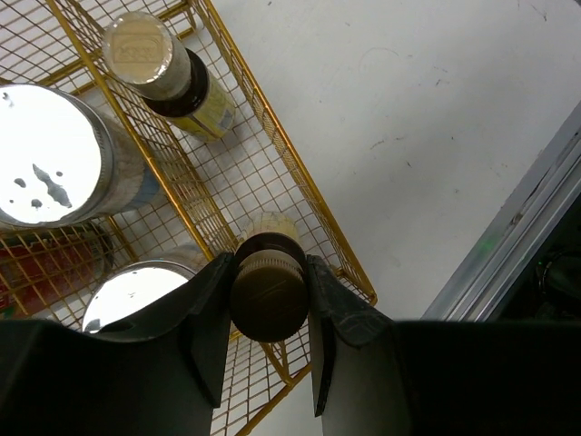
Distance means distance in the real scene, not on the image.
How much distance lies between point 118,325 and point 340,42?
330mm

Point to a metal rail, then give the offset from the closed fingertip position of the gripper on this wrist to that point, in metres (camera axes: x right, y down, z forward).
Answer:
(517, 227), offset (0.250, -0.010, 0.219)

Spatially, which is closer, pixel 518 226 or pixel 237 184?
pixel 237 184

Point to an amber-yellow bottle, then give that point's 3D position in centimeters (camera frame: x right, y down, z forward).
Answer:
(268, 300), at (-0.5, 2.6, 12.0)

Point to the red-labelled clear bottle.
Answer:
[41, 272]

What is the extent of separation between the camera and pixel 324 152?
0.337m

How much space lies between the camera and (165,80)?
145 mm

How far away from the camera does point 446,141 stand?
0.347 meters

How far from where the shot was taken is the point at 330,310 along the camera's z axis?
0.286 feet

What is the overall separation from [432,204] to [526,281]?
12.7 cm

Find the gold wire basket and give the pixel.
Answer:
(300, 177)

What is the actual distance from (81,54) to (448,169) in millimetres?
318

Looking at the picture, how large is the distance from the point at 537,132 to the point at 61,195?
41.4 cm

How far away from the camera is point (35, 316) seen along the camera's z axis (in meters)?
0.180

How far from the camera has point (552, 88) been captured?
1.157ft

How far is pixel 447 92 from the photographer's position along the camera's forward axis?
343mm

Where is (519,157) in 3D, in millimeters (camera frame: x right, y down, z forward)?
(238, -64, 355)

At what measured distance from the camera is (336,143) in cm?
33.7

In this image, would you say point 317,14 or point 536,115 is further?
point 536,115

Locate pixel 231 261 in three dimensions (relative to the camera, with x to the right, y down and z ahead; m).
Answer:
(-0.020, 0.015, 0.137)

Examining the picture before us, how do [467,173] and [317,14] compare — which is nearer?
[317,14]
